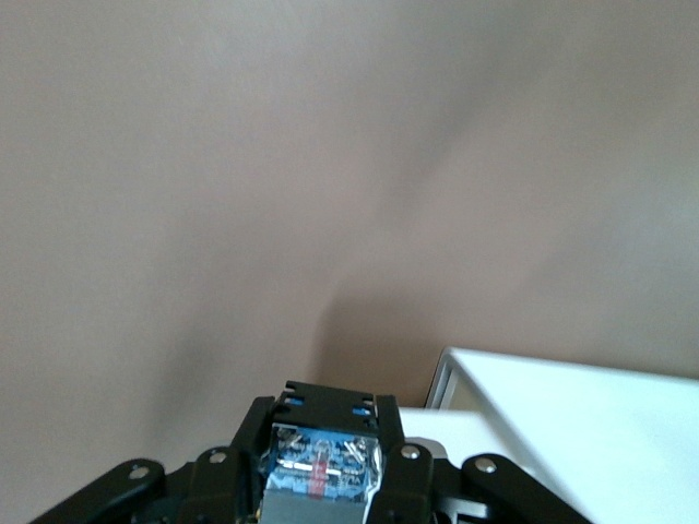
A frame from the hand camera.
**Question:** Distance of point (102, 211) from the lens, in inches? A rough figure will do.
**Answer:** 12 inches.

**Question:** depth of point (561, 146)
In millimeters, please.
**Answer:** 341 millimeters.

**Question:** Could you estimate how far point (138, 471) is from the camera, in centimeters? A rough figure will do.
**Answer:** 11 centimeters.

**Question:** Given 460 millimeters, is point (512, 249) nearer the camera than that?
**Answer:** Yes.

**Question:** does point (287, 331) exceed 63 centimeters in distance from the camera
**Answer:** No.

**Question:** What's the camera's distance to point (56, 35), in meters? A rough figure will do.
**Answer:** 0.26 meters.

